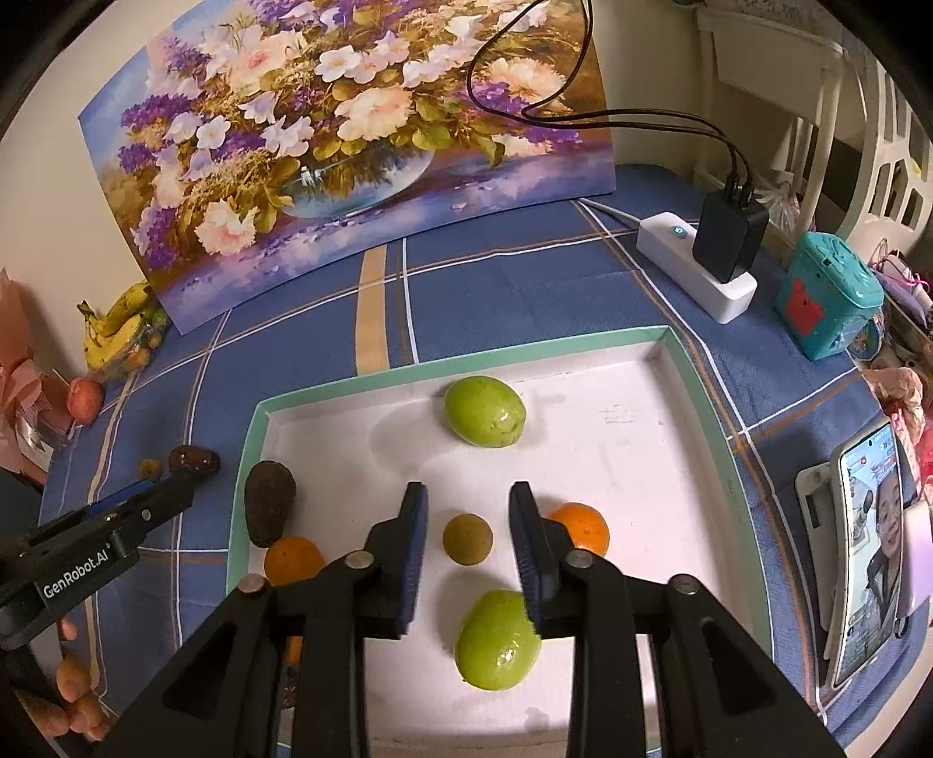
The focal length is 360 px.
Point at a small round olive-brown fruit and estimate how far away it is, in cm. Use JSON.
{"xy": [467, 538], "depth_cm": 16.5}
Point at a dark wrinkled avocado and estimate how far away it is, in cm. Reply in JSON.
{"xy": [268, 502], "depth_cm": 18.6}
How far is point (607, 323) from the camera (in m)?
0.244
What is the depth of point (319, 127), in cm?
25.2
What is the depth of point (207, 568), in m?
0.200
